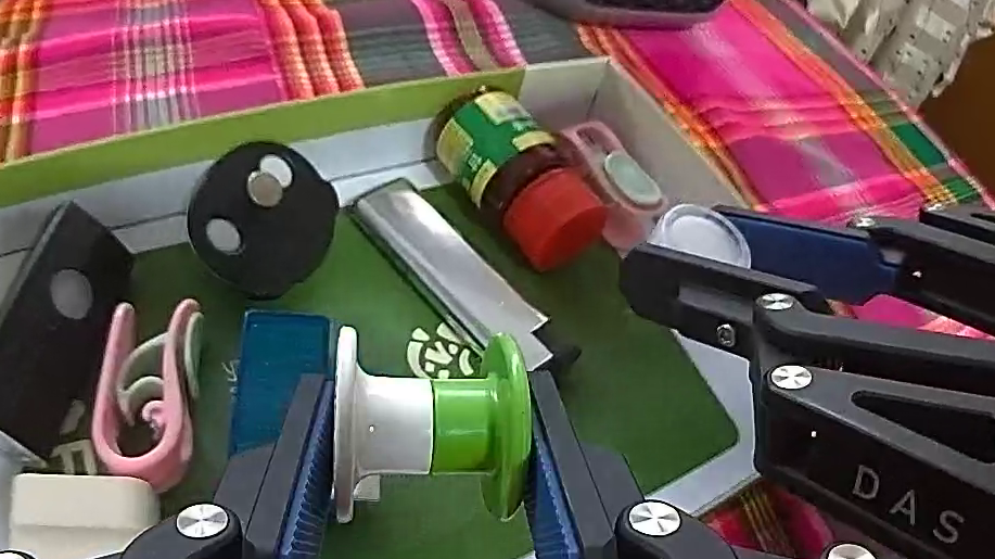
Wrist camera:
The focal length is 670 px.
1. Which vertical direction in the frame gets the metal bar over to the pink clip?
down
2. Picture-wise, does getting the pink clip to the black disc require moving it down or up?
up
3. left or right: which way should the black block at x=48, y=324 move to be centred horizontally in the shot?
right
